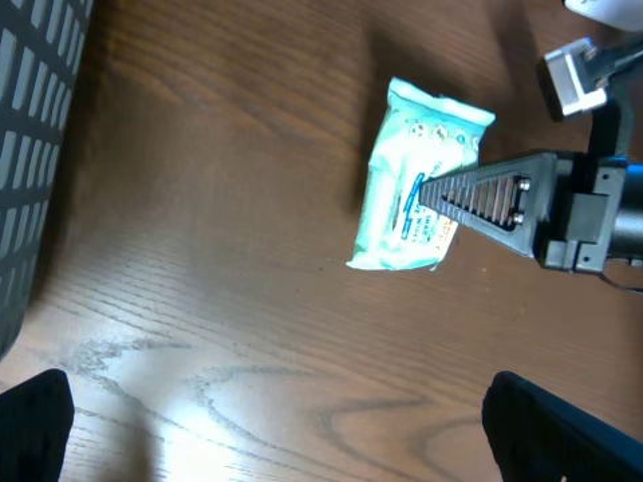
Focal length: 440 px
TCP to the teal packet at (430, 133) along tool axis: 22.1 cm
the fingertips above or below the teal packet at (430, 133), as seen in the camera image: Below
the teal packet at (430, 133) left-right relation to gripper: Right
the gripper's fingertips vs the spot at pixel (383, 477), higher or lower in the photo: Higher
